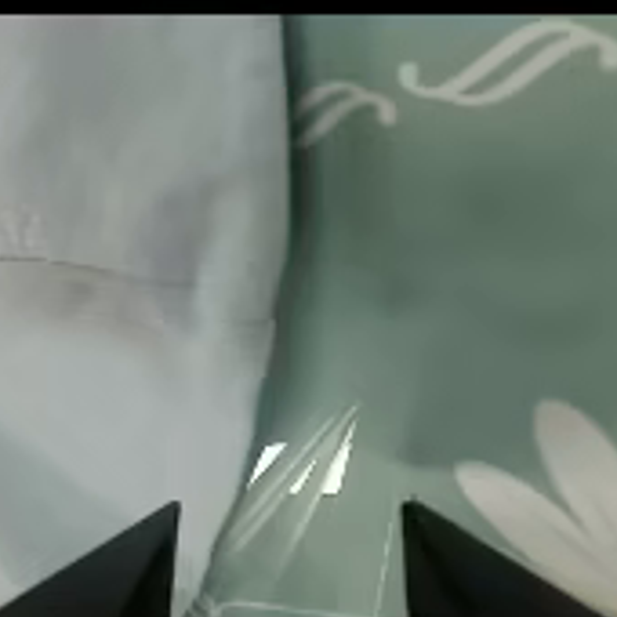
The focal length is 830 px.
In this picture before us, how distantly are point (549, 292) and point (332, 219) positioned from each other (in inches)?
1.62

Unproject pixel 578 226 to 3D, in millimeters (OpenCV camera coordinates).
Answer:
(42, -13, 132)

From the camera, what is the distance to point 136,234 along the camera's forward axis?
18.0 cm

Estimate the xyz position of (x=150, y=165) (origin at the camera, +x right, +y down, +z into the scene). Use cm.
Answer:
(-3.2, -2.9, 17.0)

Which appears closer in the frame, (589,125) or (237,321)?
(589,125)

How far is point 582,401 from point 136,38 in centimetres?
10.5

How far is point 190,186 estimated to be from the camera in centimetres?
16.6

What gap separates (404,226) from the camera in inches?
5.74

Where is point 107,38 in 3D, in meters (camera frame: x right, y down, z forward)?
(-0.039, -0.052, 0.162)

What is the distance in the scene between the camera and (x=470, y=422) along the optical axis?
0.514ft

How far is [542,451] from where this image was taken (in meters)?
0.15

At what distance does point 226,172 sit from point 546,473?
82 millimetres

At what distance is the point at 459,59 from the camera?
0.13m

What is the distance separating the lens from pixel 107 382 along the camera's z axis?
0.20 meters

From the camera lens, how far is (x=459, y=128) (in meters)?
0.13

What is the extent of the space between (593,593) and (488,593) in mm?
29

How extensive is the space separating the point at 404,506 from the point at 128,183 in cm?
9.0

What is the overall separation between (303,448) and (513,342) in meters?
0.06

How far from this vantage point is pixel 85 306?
19.6 centimetres
